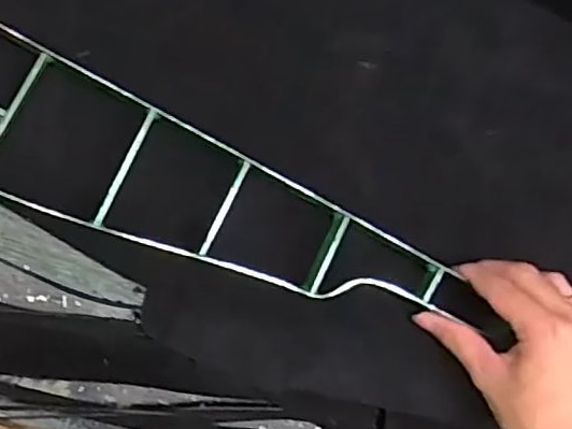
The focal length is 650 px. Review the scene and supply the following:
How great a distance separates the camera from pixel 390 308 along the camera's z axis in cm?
51.1

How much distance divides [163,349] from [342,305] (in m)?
0.137

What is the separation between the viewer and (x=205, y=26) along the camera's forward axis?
0.491 m

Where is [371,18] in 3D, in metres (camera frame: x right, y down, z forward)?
(0.061, -0.148, 0.524)

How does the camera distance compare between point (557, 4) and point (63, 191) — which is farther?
point (557, 4)

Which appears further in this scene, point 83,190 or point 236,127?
point 236,127

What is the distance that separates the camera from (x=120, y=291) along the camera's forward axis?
0.463 metres

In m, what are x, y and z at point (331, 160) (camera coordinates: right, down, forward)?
(0.032, -0.041, 0.524)

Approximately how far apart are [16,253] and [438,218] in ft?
1.027

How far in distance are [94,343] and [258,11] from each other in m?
0.280

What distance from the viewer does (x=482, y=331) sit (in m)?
0.508

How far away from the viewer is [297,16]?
51.5 cm

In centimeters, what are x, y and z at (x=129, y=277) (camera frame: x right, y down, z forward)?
(-11.4, 4.6, 46.6)

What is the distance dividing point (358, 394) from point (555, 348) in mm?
134

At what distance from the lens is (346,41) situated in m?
0.524

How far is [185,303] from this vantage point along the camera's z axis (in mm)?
486

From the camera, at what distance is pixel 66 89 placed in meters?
0.455

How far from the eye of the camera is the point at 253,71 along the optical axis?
1.678 feet

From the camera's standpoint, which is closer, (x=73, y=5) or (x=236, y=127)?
(x=73, y=5)

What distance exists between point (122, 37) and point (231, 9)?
3.52 inches

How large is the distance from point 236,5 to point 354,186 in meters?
0.163
